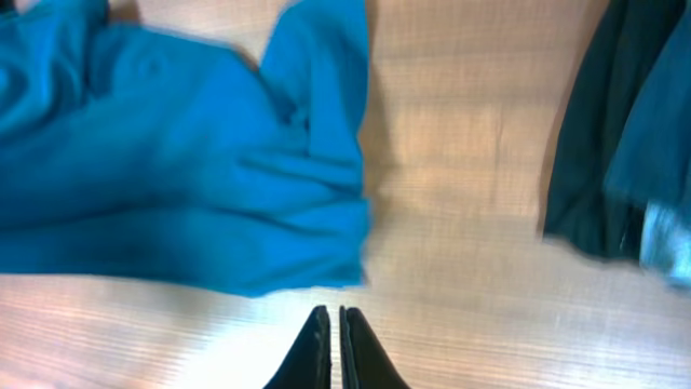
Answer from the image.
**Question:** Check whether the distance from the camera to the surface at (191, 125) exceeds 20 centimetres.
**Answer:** yes

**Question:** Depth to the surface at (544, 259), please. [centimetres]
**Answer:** 31.2 centimetres

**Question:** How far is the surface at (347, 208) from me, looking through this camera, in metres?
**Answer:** 0.336 metres

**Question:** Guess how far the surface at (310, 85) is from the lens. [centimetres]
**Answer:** 34.3 centimetres

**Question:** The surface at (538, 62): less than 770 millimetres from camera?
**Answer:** yes

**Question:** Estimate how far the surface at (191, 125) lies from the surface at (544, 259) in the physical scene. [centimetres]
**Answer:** 38.6 centimetres

